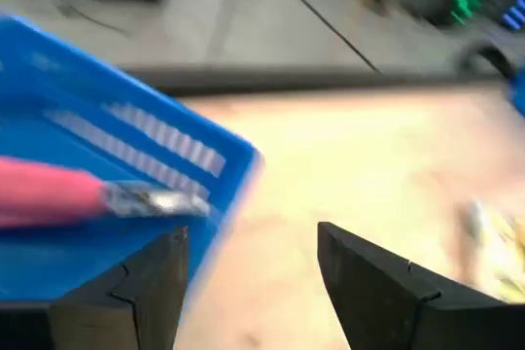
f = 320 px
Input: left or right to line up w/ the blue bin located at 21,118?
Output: Left.
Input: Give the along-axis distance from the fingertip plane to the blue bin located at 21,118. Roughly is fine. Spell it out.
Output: Nine centimetres.
